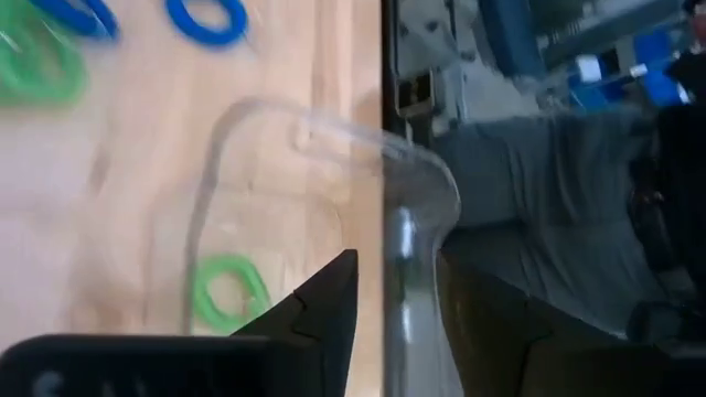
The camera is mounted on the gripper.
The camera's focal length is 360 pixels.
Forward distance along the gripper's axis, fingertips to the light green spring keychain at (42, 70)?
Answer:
0.093 m
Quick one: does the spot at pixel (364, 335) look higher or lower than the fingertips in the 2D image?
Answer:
lower
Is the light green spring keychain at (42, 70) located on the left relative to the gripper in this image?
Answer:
yes
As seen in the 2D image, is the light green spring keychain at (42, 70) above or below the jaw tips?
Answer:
above
